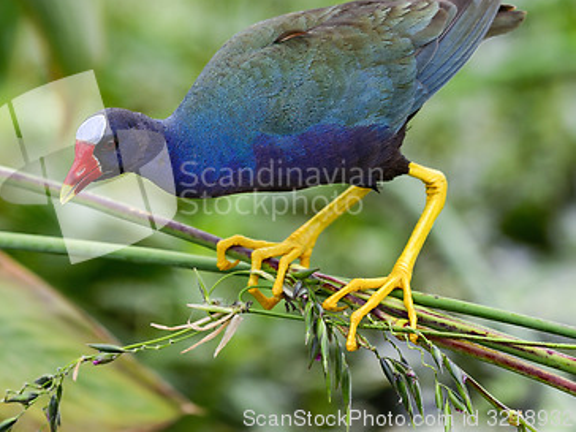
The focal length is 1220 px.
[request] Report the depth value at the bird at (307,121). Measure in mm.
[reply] 682mm.
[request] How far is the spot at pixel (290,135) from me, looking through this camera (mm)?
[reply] 676mm.
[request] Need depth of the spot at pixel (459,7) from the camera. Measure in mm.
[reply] 756mm.
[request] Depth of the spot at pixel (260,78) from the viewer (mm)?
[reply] 675mm.
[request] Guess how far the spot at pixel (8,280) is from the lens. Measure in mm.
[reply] 773mm.
